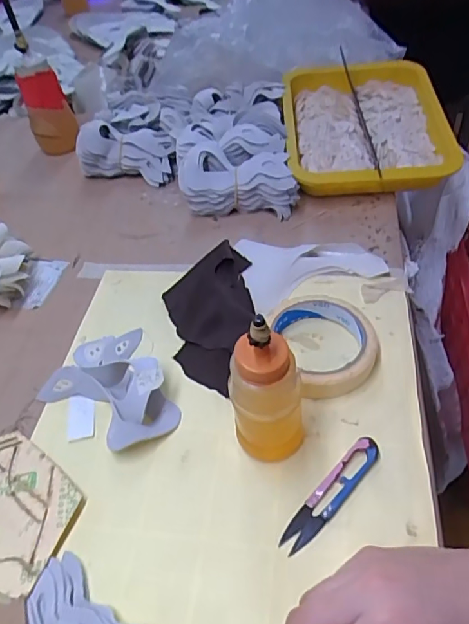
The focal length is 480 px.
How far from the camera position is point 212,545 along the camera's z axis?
1.087 ft

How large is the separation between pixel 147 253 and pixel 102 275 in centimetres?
5.6

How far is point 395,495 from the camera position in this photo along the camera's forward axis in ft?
1.12

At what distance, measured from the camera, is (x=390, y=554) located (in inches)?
11.56

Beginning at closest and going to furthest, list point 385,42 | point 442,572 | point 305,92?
point 442,572
point 305,92
point 385,42

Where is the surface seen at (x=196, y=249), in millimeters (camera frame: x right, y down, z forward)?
(-42, -69, 540)

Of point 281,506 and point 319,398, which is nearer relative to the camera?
point 281,506

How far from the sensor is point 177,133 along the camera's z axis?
2.085 ft

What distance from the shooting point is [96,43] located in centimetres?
114.6

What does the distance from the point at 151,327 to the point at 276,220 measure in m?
0.20

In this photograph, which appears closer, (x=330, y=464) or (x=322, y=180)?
(x=330, y=464)

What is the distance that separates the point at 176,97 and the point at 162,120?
100mm

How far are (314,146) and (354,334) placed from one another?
0.29m

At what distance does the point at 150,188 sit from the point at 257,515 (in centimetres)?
44.1

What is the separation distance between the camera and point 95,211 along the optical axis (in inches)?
23.76

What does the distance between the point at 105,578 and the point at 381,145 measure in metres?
0.55

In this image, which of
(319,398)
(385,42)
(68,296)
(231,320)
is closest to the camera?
(319,398)

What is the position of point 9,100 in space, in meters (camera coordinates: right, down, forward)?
(-0.408, -0.383, 0.877)

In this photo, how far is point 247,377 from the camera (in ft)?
0.99

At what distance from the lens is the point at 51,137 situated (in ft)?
2.31

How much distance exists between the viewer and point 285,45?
0.63 meters

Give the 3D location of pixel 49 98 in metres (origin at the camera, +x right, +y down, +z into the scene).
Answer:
(-0.259, -0.301, 0.679)
